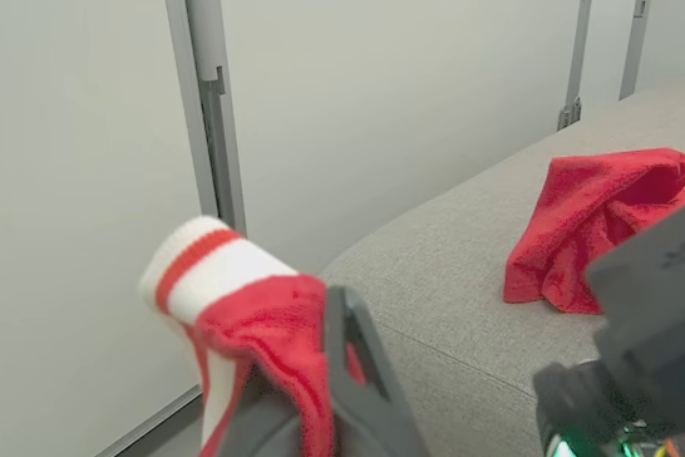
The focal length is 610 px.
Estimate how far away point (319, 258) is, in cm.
99.7
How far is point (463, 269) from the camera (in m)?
0.57
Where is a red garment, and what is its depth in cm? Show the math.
Position in the image: (611, 193)
Endpoints: (565, 310), (635, 151)
Size in the image = √((635 - 565)² + (310 - 151)²) = 174 px
Real size ≈ 13.5 cm
Depth = focal length · real size / size in the image = 610 · 13.5 / 174 = 47.3 cm
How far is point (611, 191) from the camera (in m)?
0.46
